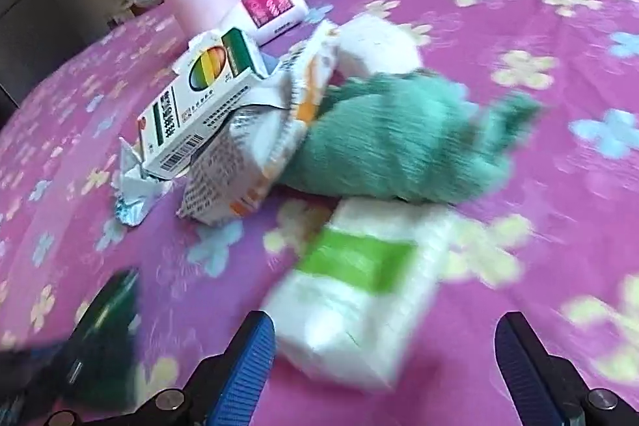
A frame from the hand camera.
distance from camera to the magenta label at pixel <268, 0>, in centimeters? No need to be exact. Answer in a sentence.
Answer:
In this image, the depth of the magenta label at pixel <268, 0> is roughly 30 cm.
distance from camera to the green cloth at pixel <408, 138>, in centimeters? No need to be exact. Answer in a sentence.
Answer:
In this image, the depth of the green cloth at pixel <408, 138> is roughly 14 cm.
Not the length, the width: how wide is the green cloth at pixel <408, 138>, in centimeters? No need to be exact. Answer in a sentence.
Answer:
The true width of the green cloth at pixel <408, 138> is 5 cm.
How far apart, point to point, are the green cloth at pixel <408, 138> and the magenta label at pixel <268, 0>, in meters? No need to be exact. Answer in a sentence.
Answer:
The distance of the green cloth at pixel <408, 138> from the magenta label at pixel <268, 0> is about 0.25 m.
